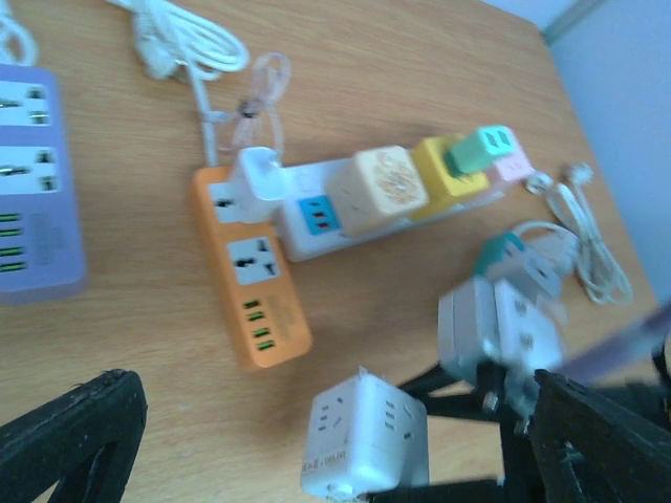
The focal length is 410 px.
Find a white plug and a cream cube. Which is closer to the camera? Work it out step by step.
White plug: pixel (367, 445), depth ~ 21.3 cm
Cream cube: pixel (379, 189), depth ~ 31.5 cm
Depths: 21.3 < 31.5
Answer: white plug
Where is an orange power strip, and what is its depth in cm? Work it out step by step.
Position in the image: (266, 322)
Endpoints: (214, 167), (279, 362)
Size in pixels = sqrt((279 - 214)**2 + (362 - 167)**2) = 206 px
Physical size ~ 15.5 cm
Distance = focal length * physical size / size in pixels = 410 * 15.5 / 206 = 30.8 cm
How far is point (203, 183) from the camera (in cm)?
30.9
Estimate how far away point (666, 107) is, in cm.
67.9
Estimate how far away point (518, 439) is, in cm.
18.5
